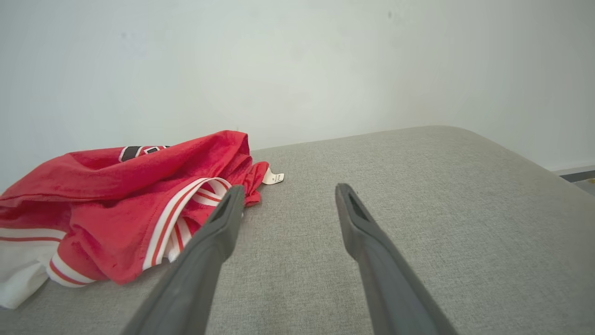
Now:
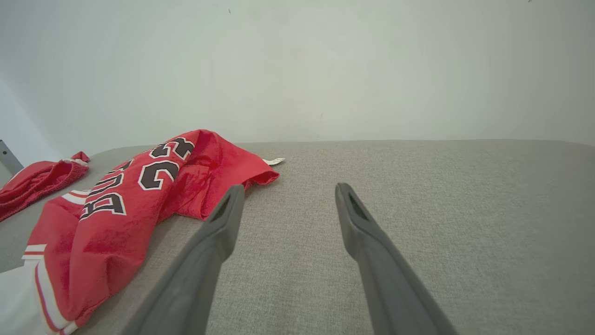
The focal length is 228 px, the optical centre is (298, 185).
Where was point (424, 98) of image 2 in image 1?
[322, 104]
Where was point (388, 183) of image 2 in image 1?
[281, 182]
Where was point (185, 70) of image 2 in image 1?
[81, 97]
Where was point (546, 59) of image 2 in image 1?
[410, 61]
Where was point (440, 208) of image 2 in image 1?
[320, 197]
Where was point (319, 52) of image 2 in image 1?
[219, 69]
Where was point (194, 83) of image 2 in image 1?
[93, 110]
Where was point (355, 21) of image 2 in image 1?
[247, 39]
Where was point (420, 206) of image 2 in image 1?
[304, 198]
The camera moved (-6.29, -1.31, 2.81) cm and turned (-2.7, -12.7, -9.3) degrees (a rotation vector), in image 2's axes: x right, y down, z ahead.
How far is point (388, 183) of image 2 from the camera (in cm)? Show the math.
In image 1: (281, 182)
Lens distortion: small
Without the rotation = (281, 182) rotated by (2.7, 12.7, 9.3) degrees = (333, 173)
Shift in x = 333 - 388 = -55 px
Pixels from centre = 333 - 298 = 35 px
Depth = (focal length · move right - pixels from centre · move ahead) / shift = (228 · (-6.29) - 35 · 2.81) / (-55) = (-1434.12 - 98.35) / (-55) = -1532.47 / (-55) = 27.9 cm
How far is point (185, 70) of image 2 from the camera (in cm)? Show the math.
In image 1: (81, 97)
Lens distortion: too large to triangulate
Depth ≈ 58.0 cm
